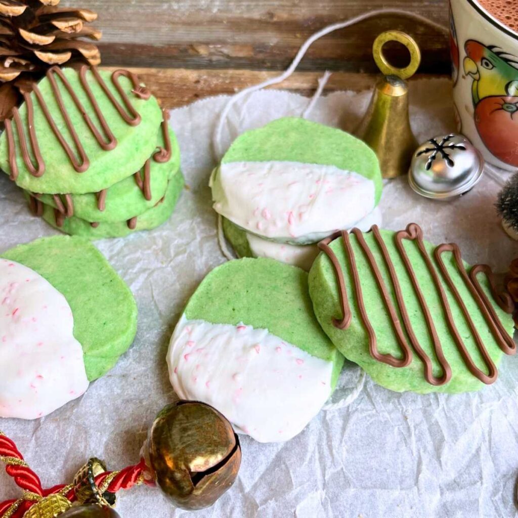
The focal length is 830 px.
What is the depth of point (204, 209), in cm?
34.0
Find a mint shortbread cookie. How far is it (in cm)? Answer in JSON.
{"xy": [254, 349], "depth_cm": 28.4}
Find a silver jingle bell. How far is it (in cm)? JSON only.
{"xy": [445, 167], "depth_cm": 32.7}
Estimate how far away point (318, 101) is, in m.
0.367
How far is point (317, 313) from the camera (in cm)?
29.1
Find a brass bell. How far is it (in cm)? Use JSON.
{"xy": [391, 109], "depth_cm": 33.1}
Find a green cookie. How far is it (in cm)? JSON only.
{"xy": [306, 148], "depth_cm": 32.0}
